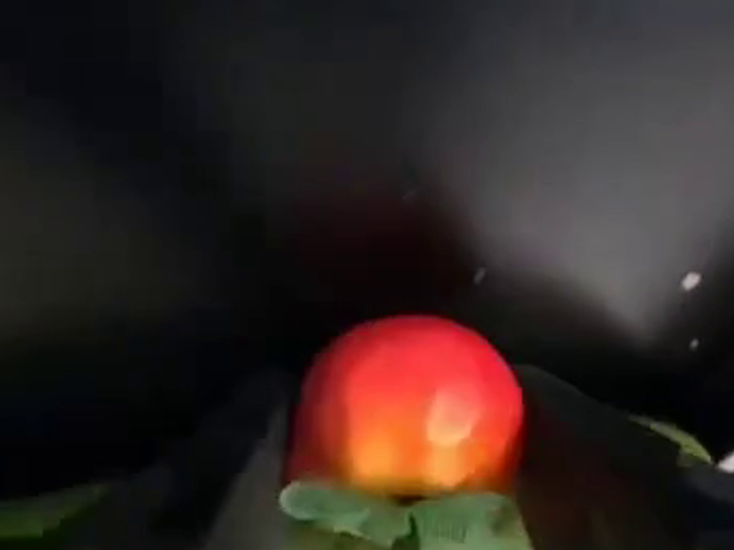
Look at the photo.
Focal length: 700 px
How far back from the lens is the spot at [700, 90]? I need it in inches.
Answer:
3.8in
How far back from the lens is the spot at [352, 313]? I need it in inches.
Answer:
4.4in
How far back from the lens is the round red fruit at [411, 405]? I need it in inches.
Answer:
3.5in
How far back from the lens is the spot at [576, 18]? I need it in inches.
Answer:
3.3in
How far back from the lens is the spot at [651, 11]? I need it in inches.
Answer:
3.4in
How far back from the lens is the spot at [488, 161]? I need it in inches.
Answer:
3.8in
